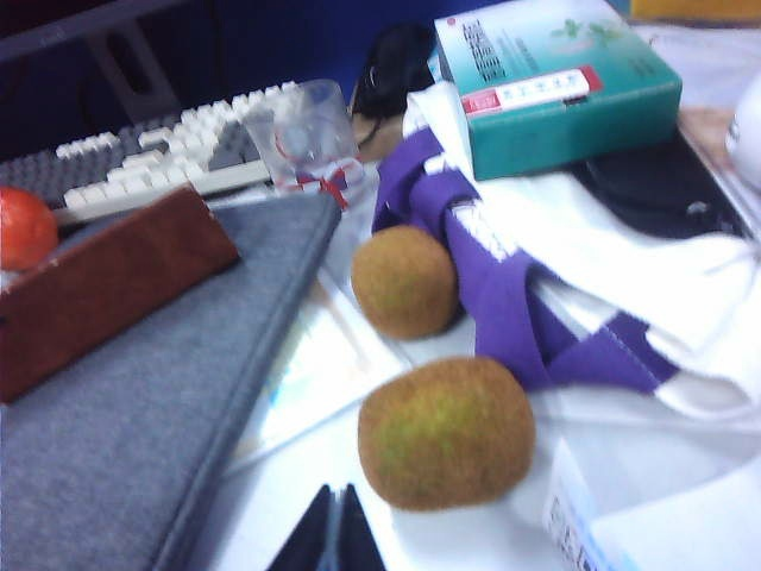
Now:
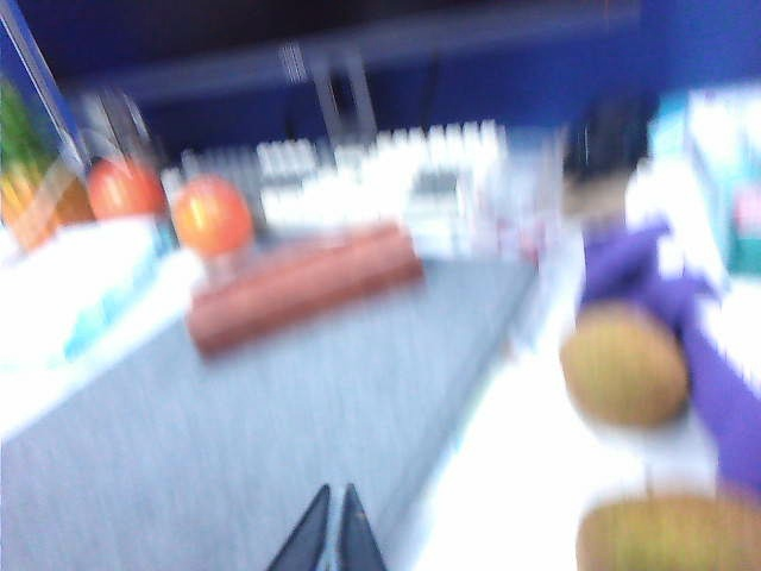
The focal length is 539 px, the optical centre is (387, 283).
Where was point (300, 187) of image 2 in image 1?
[105, 181]
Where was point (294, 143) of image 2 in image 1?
[96, 139]
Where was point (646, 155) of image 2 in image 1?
hidden
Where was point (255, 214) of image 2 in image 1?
[60, 219]
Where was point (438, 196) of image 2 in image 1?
[245, 167]
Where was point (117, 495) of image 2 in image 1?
out of view
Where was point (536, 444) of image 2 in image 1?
[346, 372]
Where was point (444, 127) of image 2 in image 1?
[250, 95]
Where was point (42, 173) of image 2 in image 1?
out of view
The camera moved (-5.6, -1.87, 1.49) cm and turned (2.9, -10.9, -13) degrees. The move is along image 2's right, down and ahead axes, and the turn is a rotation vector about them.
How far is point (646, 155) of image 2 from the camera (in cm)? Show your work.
In image 1: hidden, so can't triangulate
Depth by eye ≈ 47.5 cm
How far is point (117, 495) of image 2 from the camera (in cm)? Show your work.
In image 1: out of view, so can't triangulate
Depth by eye ≈ 27.7 cm
